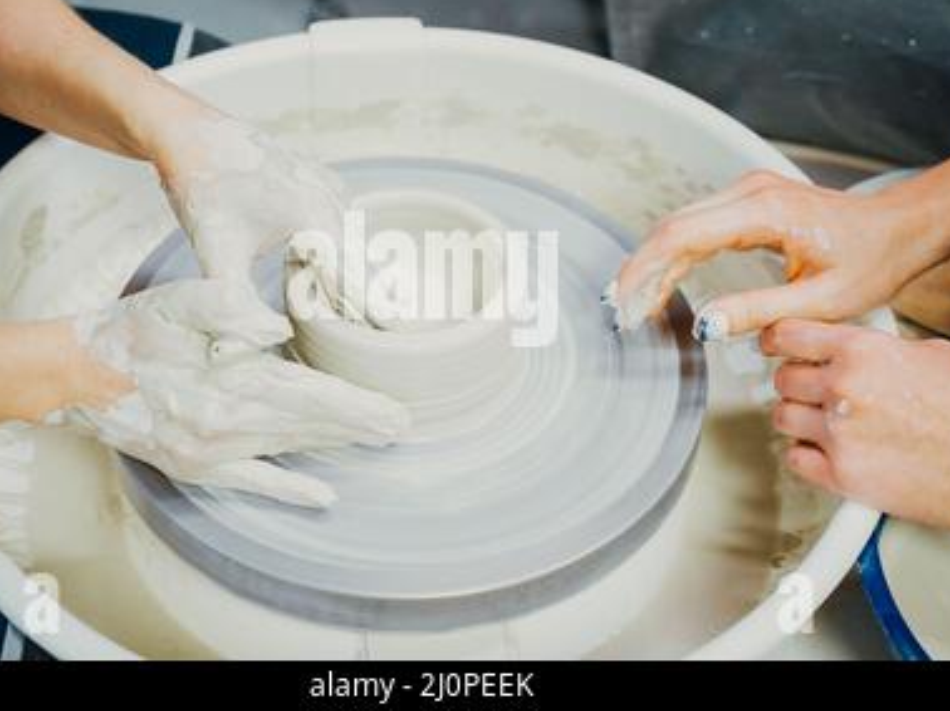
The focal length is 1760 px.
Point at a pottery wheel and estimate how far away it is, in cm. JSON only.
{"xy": [478, 471], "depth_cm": 90.5}
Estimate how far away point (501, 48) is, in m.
1.068
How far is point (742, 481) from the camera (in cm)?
97.9
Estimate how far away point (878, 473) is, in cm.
84.8
